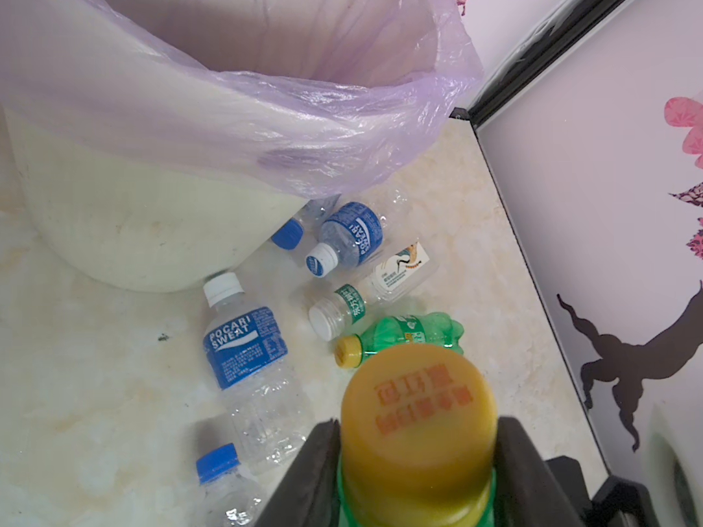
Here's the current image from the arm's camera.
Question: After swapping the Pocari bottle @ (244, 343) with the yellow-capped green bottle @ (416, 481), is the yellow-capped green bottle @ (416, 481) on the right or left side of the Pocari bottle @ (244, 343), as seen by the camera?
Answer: left

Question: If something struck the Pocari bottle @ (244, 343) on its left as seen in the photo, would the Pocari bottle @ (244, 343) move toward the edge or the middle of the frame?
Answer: the middle

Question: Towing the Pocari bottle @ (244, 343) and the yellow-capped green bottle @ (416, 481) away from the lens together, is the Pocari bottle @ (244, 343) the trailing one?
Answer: no

